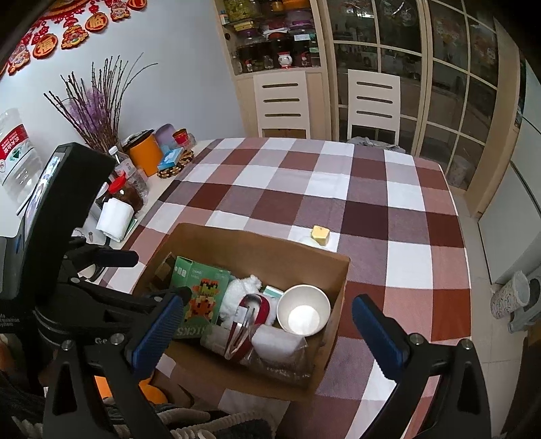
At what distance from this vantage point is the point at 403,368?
0.178 ft

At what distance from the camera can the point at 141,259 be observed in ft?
1.516

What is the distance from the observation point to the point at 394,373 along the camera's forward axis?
0.058 metres

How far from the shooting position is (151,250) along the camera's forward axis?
18.69 inches

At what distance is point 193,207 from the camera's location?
1.817 ft

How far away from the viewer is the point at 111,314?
0.270ft

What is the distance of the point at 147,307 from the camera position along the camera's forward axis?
9.1 cm

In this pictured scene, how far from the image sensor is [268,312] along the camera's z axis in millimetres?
281

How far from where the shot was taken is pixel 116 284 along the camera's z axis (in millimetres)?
418
